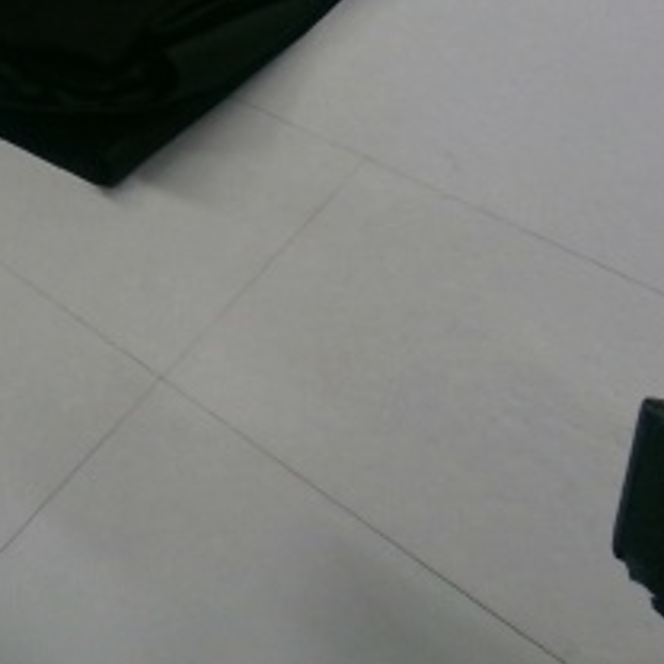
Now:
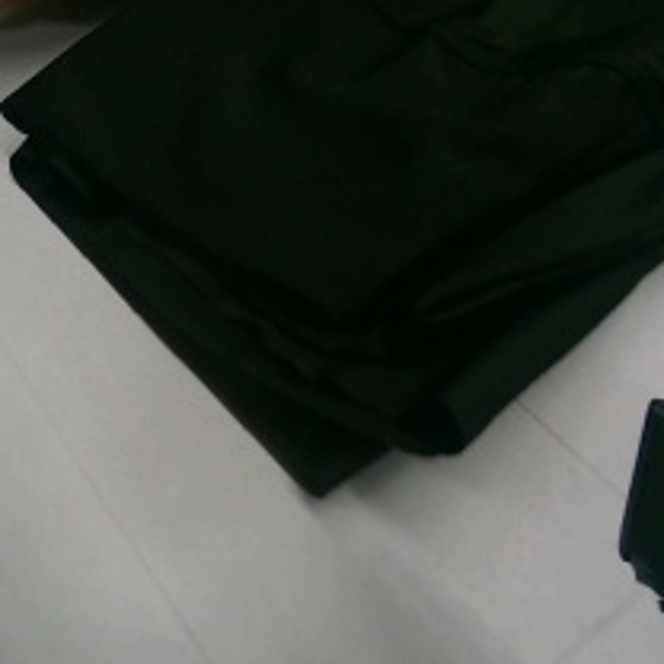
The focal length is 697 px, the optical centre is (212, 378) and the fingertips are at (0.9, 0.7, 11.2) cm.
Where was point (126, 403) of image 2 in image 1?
out of view
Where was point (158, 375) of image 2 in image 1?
out of view
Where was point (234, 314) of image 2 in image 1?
[35, 91]
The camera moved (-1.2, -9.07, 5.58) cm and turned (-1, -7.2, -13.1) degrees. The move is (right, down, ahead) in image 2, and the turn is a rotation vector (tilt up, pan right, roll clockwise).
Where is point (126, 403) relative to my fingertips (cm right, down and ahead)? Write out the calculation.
In image 1: out of view, so can't triangulate
Depth by eye ~ 17.7 cm
Right of the camera = (x - centre x) * depth / focal length = (126 - 212) * 17.7 / 697 = -2.2 cm
Down from the camera = (y - centre y) * depth / focal length = (403 - 378) * 17.7 / 697 = 0.6 cm
From the fingertips = (right, down, depth) - fingertips = (-2.2, 0.6, 17.7) - (0.9, 0.7, 11.2) = (-3.1, -0.1, 6.5) cm
If I closed now, would that point be between the fingertips? no
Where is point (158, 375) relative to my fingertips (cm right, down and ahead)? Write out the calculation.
In image 1: out of view, so can't triangulate
Depth by eye ~ 18.0 cm
Right of the camera = (x - centre x) * depth / focal length = (158 - 212) * 18.0 / 697 = -1.4 cm
Down from the camera = (y - centre y) * depth / focal length = (375 - 378) * 18.0 / 697 = -0.1 cm
From the fingertips = (right, down, depth) - fingertips = (-1.4, -0.1, 18.0) - (0.9, 0.7, 11.2) = (-2.3, -0.8, 6.8) cm
If I closed now, would that point be between the fingertips? no
